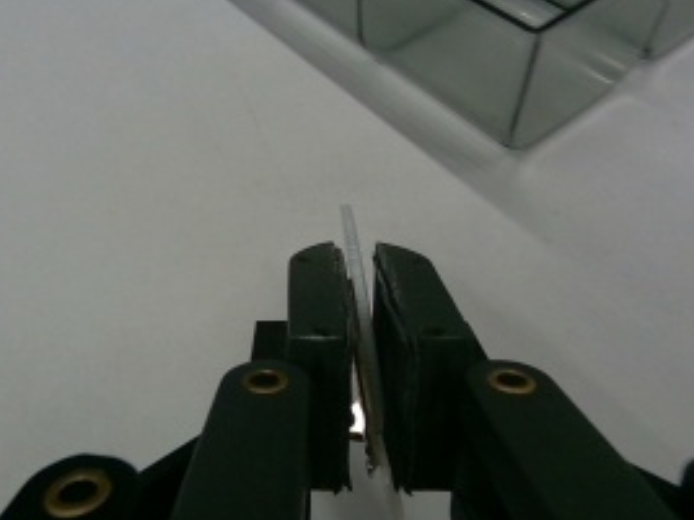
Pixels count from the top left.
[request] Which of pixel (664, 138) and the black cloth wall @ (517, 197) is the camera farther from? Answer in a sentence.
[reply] I can't see the black cloth wall here.
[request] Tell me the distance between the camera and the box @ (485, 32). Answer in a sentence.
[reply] The z-distance from the camera to the box @ (485, 32) is 5.3in.
